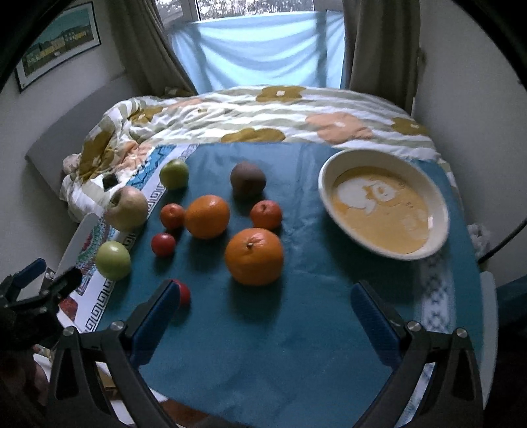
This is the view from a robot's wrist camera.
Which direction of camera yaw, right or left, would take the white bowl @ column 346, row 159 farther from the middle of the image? left
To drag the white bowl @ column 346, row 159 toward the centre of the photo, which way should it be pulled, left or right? left
